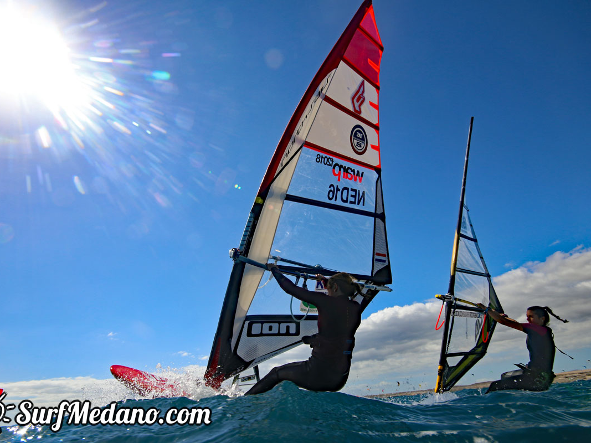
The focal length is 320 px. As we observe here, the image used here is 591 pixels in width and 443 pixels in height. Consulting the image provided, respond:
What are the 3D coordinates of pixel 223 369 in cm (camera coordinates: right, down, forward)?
(-96, 198, 432)

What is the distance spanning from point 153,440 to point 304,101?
4.48 metres

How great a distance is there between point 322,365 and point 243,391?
1806 millimetres

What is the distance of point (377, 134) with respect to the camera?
6.59m

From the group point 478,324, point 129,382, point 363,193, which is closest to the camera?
point 129,382

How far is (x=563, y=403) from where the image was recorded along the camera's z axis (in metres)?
3.67

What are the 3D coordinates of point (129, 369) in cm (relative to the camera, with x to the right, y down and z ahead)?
(-253, 226, 493)

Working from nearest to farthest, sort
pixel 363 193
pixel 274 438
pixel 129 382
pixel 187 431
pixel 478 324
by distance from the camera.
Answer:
pixel 274 438
pixel 187 431
pixel 129 382
pixel 363 193
pixel 478 324

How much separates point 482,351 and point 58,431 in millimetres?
8129

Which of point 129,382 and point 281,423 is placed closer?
point 281,423

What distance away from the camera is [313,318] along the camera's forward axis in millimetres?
4917

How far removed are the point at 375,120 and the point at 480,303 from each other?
512 centimetres

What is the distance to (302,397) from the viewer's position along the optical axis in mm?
3373

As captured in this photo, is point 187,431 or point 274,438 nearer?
point 274,438

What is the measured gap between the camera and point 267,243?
474 cm

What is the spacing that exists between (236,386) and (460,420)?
2801 millimetres

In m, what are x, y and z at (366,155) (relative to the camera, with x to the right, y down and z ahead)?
(1.37, -1.26, 6.21)

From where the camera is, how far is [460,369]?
7.17m

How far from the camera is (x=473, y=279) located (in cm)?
796

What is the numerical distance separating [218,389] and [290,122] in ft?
12.7

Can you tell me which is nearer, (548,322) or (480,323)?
(548,322)

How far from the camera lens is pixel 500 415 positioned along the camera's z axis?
3.20 m

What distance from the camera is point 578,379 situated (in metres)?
23.4
